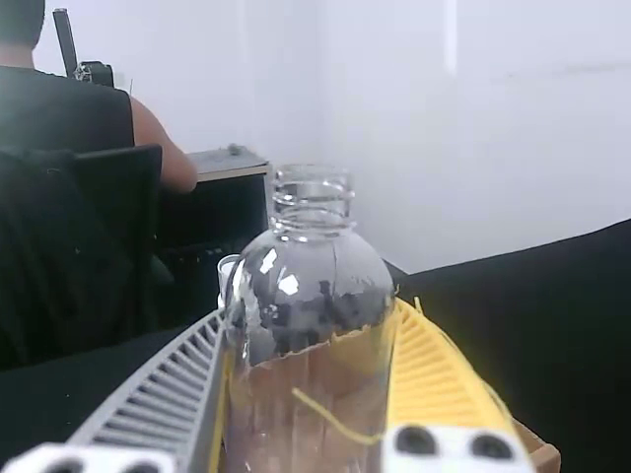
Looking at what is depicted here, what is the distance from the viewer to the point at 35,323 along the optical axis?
0.58 metres

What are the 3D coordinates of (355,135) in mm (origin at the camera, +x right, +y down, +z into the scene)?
(154, -284, 1331)

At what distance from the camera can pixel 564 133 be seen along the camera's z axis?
736 mm

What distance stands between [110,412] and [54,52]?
189.2 cm

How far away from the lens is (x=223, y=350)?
0.356 feet

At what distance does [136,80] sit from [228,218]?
65.5 centimetres

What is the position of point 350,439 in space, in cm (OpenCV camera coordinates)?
(1.1, 4.9, 10.7)

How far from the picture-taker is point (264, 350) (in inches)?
4.08

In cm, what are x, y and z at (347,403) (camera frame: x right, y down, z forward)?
(1.0, 4.1, 10.6)

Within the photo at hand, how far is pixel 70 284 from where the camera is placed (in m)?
0.59

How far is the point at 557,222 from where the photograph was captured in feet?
2.55

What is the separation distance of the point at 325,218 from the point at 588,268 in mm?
563

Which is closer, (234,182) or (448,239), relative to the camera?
(448,239)

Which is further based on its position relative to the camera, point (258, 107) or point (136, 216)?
point (258, 107)

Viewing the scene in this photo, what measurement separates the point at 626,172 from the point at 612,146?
0.04m

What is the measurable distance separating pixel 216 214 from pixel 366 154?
0.64 meters

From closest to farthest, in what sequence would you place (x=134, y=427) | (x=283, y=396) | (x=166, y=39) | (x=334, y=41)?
(x=134, y=427)
(x=283, y=396)
(x=334, y=41)
(x=166, y=39)

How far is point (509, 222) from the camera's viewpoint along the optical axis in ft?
2.84

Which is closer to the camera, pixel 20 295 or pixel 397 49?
pixel 20 295

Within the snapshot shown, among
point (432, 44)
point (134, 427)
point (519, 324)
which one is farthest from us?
point (432, 44)

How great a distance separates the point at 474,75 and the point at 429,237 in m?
0.39

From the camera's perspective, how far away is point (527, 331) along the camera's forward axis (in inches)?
17.77

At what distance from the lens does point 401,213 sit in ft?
3.88
